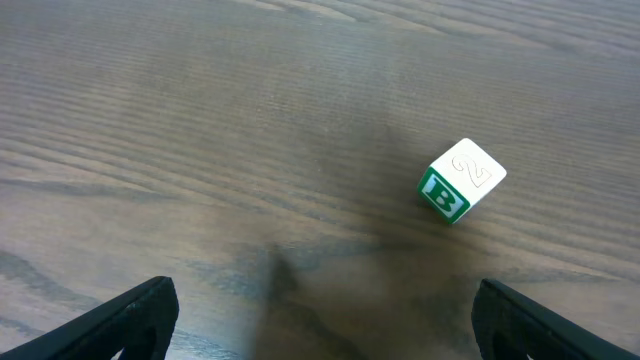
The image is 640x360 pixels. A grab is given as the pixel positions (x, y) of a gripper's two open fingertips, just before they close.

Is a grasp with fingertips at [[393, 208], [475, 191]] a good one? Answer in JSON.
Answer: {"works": false, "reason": "finger_hits_object"}

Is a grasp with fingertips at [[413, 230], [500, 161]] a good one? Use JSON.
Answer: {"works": true}

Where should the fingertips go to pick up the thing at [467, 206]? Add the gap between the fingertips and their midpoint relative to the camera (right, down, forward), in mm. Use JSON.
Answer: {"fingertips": [[416, 147], [502, 224]], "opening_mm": 66, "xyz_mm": [81, 2, 194]}

